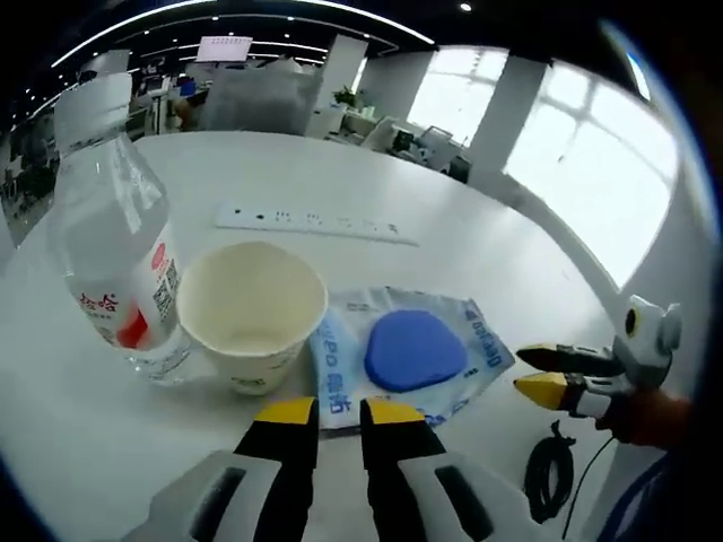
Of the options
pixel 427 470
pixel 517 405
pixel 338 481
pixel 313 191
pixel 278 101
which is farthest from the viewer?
pixel 278 101

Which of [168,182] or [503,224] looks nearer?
[168,182]

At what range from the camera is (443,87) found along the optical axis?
254.4 cm

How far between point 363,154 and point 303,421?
2.003ft

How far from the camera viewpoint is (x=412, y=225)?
0.35 m

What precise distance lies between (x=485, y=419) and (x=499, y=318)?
137 millimetres

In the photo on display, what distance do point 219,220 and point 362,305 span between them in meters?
0.20

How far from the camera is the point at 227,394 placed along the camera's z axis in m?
0.14

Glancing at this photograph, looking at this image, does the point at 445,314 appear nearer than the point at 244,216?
Yes

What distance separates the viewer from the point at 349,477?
4.68 inches

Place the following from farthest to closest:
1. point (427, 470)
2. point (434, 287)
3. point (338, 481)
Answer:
point (434, 287) > point (338, 481) > point (427, 470)

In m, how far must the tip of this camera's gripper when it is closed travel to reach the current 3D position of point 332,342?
0.05

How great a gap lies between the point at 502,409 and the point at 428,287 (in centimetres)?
15.7

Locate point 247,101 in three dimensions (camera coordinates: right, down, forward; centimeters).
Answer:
(-39.4, -69.7, 65.8)

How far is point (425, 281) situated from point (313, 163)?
331 mm

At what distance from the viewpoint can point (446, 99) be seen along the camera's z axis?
257.4 centimetres

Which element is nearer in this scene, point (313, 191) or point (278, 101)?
point (313, 191)

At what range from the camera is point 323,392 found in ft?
0.48

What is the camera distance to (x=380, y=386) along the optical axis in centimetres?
15.8

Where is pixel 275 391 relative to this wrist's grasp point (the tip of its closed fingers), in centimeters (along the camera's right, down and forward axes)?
(-5.0, 2.5, 2.4)

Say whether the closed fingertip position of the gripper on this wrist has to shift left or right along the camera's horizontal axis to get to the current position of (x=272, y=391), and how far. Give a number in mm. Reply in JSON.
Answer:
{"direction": "left", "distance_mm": 51}

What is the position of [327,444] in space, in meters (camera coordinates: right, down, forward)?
(-0.016, 0.108, 0.133)

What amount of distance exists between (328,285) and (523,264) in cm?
39.4

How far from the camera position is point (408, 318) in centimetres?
20.0

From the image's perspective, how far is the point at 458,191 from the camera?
55.0cm

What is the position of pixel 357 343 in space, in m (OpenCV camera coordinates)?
(0.005, 0.046, 0.177)

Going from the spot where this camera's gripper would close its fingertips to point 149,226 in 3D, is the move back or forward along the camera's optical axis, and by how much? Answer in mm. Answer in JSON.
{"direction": "back", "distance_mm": 58}
